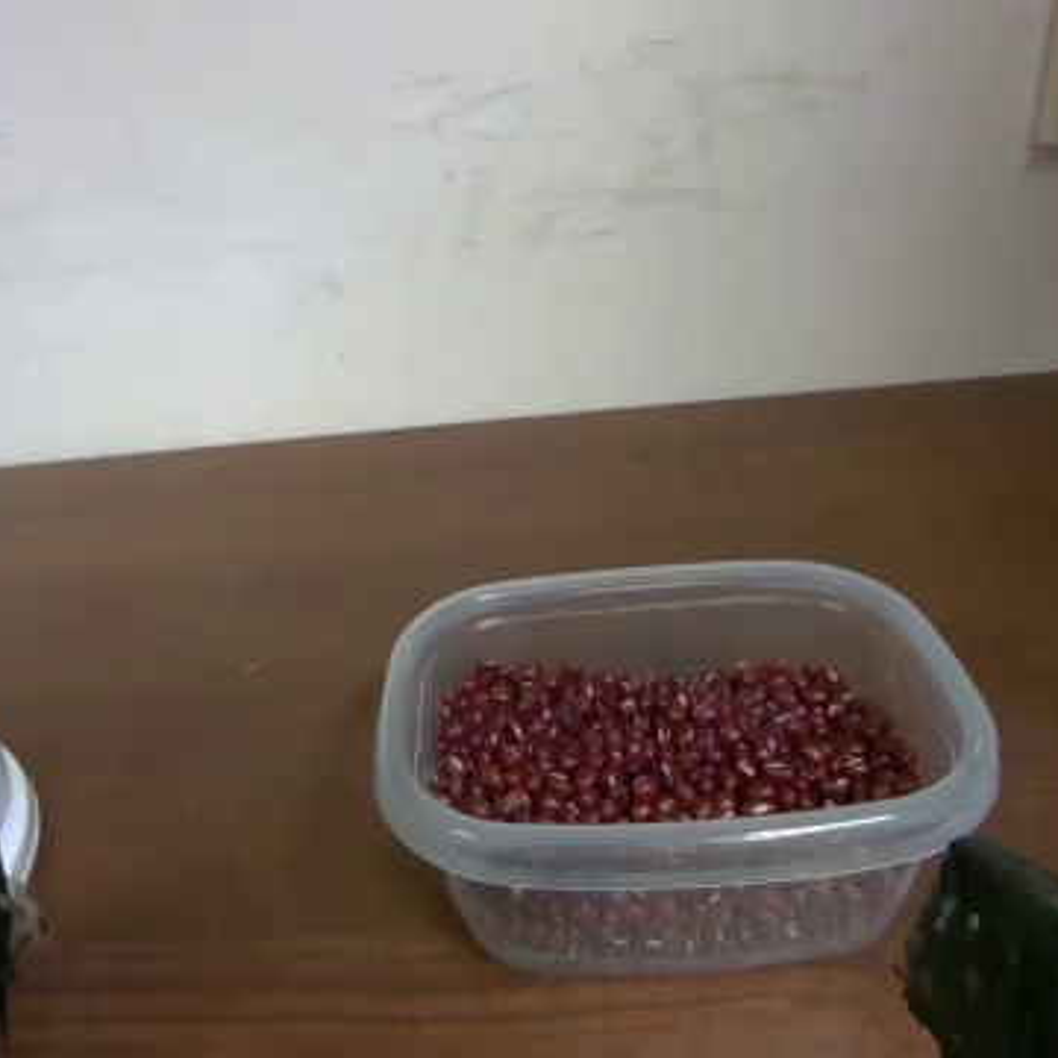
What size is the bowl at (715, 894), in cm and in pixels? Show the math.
Physical size ≈ 15.4 cm
Opposite edges: (376, 784), (996, 753)
Size in the image = √((996 - 376)² + (784 - 753)²) = 621 px
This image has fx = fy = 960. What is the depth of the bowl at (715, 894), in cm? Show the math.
Depth = focal length × physical size / size in the image = 960 × 15.4 / 621 = 23.8 cm
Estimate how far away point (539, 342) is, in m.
0.601
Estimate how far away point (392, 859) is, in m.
0.315
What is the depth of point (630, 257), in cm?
57.6
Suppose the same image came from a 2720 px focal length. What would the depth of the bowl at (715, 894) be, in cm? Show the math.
Depth = focal length × physical size / size in the image = 2720 × 15.4 / 621 = 67.5 cm
